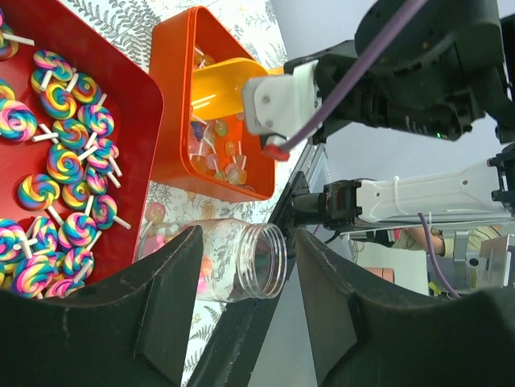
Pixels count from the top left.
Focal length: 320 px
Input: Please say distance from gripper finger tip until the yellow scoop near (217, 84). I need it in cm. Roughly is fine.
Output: approx 25 cm
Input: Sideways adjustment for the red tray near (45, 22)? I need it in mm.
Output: Maybe 137 mm to the left.
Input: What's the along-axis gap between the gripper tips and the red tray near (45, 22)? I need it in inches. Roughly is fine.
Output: Estimated 6 in.
